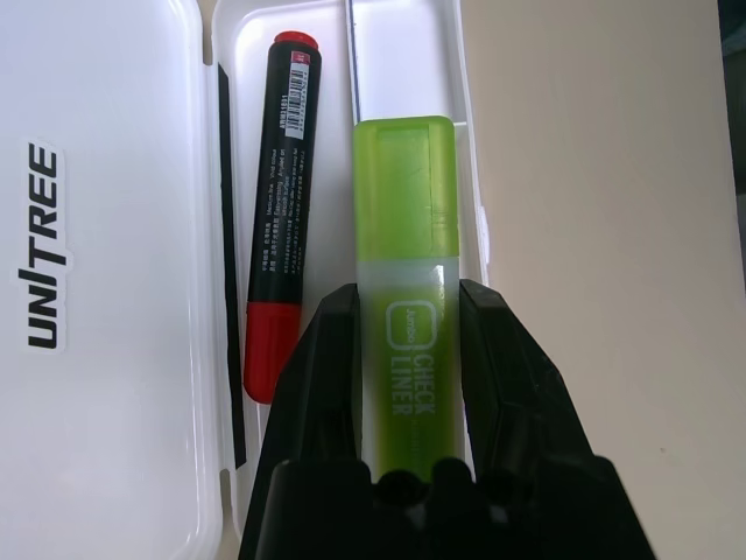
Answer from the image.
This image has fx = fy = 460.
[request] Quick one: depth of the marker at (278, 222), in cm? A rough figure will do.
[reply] 15 centimeters or so.
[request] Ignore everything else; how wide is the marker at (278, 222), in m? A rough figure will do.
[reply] It's about 0.02 meters across.
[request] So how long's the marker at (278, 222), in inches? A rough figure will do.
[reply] I'd guess 5 inches.
